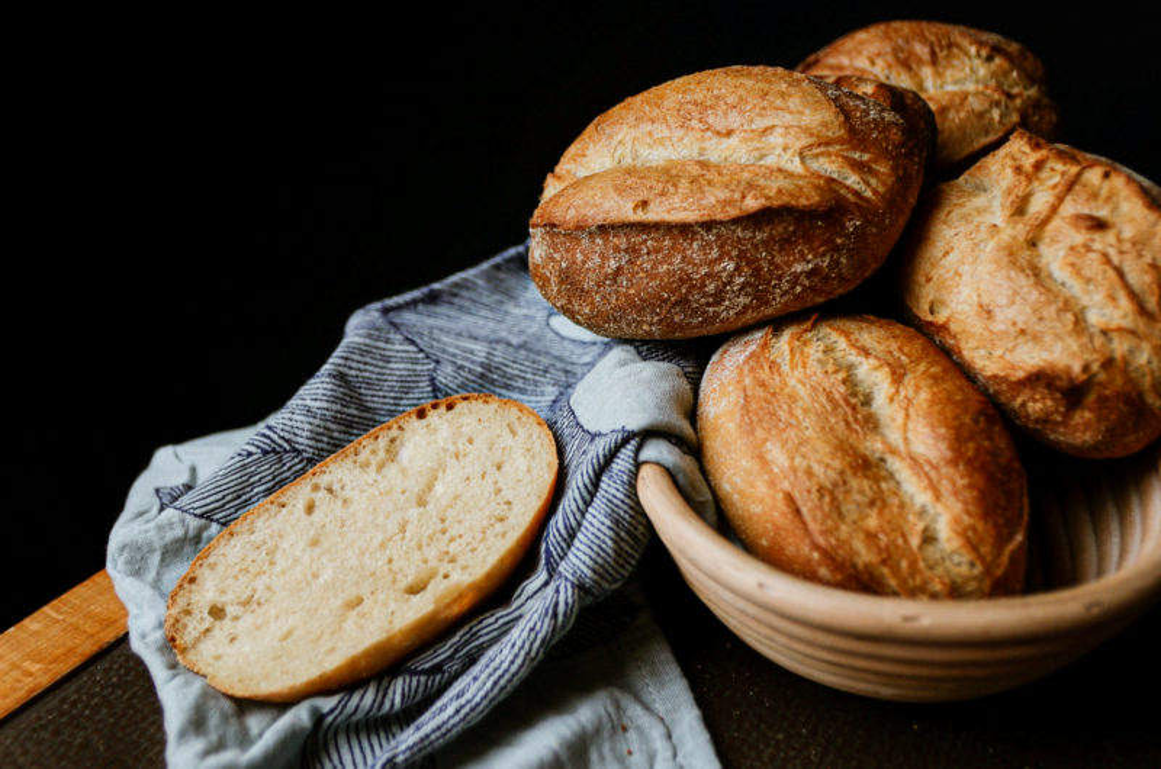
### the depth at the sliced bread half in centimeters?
35.0 cm

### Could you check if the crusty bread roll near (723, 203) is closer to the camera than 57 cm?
Yes

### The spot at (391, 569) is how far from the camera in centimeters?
34.2 cm

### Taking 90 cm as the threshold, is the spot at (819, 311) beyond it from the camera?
No

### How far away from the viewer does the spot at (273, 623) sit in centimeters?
33.5 cm

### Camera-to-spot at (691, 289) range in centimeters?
34.2 cm

